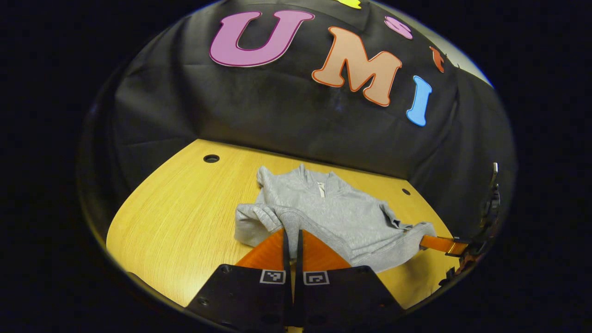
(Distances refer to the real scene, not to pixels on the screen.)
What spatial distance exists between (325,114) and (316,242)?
0.44 meters

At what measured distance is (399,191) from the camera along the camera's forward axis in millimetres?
530

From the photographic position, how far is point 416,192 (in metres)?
0.58

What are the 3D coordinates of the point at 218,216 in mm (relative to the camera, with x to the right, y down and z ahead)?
(-143, 98, 235)

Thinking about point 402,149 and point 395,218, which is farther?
point 402,149

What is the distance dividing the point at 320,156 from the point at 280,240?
455 millimetres

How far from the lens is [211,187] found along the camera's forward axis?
30.0cm

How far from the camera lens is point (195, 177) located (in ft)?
1.02

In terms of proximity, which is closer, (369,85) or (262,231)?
(262,231)

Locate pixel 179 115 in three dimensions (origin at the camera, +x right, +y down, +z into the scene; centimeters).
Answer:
(-42.3, -22.5, 37.8)

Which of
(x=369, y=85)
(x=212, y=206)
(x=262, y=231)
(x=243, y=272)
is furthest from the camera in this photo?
(x=369, y=85)

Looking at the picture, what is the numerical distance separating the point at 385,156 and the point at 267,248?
628 mm

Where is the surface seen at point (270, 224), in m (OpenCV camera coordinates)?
(-0.026, 0.065, 0.145)

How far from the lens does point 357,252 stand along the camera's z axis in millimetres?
216

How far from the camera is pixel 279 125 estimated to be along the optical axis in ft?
1.51

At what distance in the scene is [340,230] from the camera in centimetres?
26.1

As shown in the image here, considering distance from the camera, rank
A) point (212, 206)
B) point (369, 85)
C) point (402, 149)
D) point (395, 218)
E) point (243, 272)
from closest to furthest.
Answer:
point (243, 272), point (212, 206), point (395, 218), point (369, 85), point (402, 149)

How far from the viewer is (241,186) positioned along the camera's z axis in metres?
0.33

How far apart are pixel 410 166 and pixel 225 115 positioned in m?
0.86

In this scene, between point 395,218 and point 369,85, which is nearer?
point 395,218

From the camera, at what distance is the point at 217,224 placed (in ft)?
0.72

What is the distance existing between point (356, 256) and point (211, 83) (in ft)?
2.10

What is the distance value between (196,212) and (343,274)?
27.1cm
